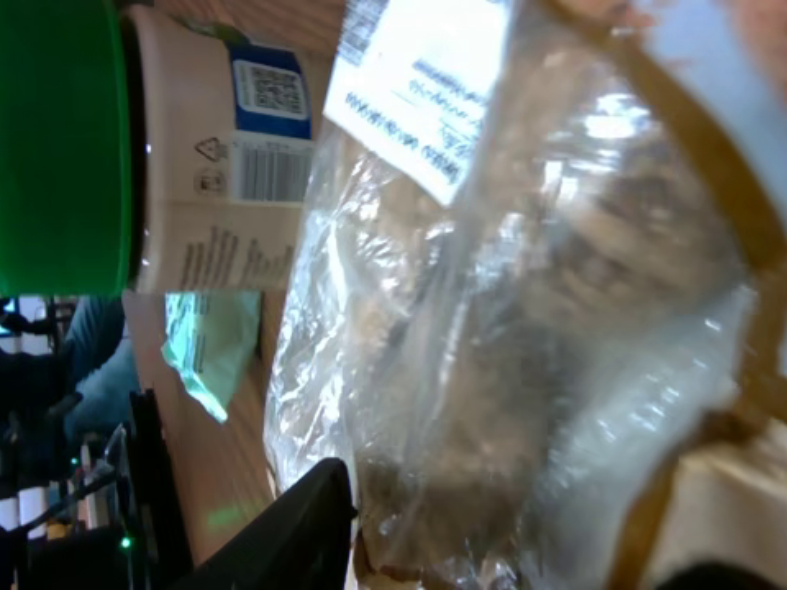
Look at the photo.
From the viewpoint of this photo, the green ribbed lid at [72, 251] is 10.5cm away.
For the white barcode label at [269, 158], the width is 1.7cm.
